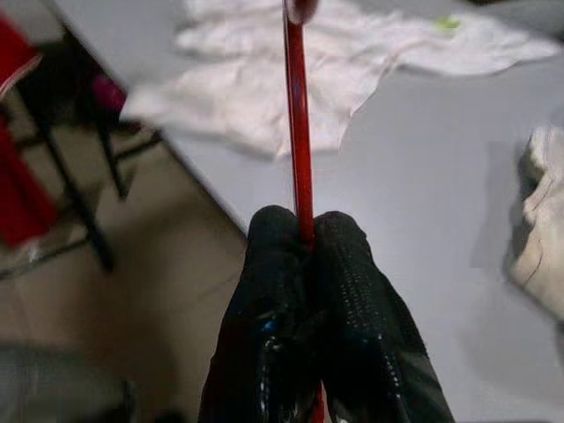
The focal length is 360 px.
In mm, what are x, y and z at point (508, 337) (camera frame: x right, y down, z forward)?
(162, 94, 254)

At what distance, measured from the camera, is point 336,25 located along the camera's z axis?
46.4 cm

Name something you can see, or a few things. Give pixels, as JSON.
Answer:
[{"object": "red bar", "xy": [297, 132]}]

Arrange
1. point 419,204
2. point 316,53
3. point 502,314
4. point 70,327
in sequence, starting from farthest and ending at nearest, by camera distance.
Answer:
point 70,327
point 316,53
point 419,204
point 502,314

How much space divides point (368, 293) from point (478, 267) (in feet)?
0.908

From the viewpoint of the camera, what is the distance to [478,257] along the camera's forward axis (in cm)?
30.1

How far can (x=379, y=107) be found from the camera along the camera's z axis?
426mm

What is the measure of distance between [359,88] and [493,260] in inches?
9.80

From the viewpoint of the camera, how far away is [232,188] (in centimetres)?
31.2

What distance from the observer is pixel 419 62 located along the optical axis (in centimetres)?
50.3

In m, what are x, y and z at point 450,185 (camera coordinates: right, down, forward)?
(0.171, -0.021, 0.361)

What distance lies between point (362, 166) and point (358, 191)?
0.037 m

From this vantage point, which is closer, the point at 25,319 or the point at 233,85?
the point at 233,85

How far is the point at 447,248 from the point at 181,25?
0.438 meters

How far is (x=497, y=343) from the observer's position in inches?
9.86

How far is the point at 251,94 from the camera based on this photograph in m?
0.381

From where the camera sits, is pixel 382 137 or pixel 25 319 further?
pixel 25 319

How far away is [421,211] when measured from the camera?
1.077 ft
